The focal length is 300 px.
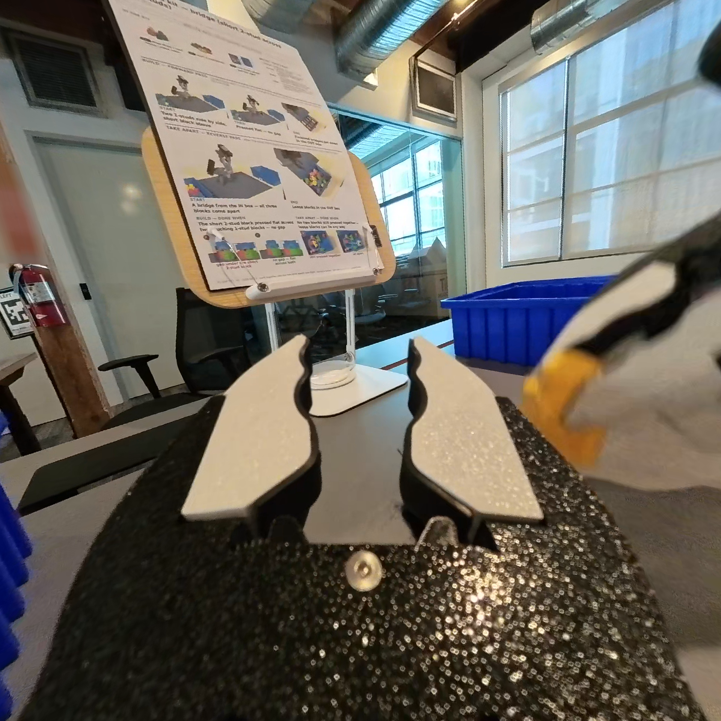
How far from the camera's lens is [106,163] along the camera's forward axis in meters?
2.818

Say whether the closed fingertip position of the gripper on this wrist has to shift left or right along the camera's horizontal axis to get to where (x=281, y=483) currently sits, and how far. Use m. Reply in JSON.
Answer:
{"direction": "left", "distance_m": 0.018}

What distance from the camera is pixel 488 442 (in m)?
0.078

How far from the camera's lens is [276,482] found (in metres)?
0.067

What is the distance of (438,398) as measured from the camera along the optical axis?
92mm

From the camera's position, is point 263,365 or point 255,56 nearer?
point 263,365

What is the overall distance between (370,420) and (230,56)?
0.559m

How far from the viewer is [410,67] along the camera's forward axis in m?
3.186

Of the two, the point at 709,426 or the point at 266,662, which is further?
the point at 709,426

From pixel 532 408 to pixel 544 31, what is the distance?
4085 mm

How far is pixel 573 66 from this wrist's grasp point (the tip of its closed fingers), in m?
4.838

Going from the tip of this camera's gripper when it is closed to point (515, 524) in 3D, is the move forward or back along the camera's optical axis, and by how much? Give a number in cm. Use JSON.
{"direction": "back", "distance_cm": 8.3}

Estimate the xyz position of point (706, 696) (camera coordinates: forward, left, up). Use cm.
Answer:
(11.1, -12.7, -12.3)

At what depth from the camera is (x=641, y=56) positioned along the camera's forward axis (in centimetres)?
279.2

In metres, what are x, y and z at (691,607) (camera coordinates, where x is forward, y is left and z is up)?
(0.138, -0.151, -0.113)

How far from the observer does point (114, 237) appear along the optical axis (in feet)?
9.584

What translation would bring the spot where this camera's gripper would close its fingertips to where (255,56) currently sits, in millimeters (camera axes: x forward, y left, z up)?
(328, 165, 466)

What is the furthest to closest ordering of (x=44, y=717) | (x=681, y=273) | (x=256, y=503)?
(x=681, y=273), (x=256, y=503), (x=44, y=717)

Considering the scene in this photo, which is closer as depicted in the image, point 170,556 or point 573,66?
point 170,556

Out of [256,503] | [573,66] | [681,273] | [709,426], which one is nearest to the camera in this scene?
[256,503]

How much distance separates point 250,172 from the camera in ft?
1.342

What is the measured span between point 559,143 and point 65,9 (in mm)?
4739

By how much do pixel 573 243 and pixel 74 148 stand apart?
5.134 metres

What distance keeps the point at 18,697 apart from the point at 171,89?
54.6cm

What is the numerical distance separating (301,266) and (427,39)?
14.336ft

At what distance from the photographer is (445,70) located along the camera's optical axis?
347.2cm

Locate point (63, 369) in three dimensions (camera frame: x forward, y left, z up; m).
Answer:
(1.823, 1.789, -0.055)
